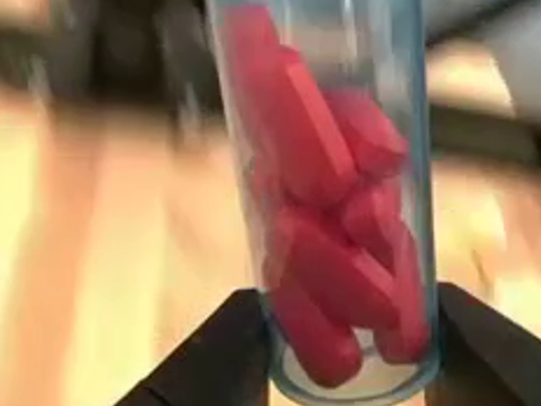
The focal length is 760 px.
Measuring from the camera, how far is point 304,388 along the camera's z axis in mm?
92

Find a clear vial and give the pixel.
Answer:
[320,113]

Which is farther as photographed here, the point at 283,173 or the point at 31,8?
the point at 31,8

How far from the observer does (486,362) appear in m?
0.079

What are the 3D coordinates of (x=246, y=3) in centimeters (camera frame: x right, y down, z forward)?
(-0.2, -2.0, 7.6)

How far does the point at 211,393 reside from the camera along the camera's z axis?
2.85 inches

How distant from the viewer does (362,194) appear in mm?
83

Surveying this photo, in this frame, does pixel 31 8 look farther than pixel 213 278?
Yes

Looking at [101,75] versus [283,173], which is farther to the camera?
[101,75]

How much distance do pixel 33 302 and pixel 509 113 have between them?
435 millimetres

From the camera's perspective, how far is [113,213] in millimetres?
475

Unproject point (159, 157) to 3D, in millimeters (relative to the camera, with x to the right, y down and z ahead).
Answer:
(-77, -32, 525)

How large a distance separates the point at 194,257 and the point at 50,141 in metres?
0.135

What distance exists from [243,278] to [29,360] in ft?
0.448

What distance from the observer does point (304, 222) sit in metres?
0.085

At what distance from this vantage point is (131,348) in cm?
40.4

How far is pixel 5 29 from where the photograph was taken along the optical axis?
57.6 centimetres

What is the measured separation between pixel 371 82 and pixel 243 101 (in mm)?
14
